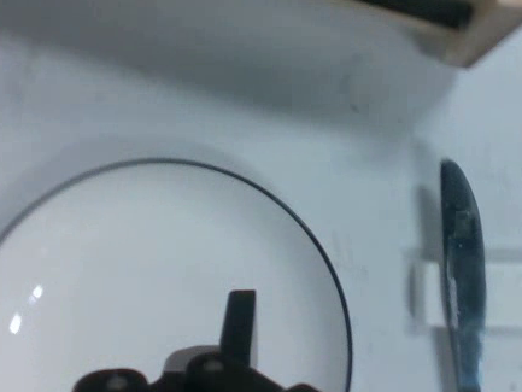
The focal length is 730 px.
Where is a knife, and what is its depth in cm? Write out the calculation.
Location: (464, 288)
Edge pixels: (444, 295), (485, 294)
Size in pixels = sqrt((485 - 444)**2 + (295 - 294)**2) = 41 px
Actual size ~ 1.8 cm
Depth = focal length * actual size / size in pixels = 730 * 1.8 / 41 = 32.0 cm
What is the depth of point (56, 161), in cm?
36.3
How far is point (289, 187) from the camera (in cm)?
36.2
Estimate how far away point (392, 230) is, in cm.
36.1
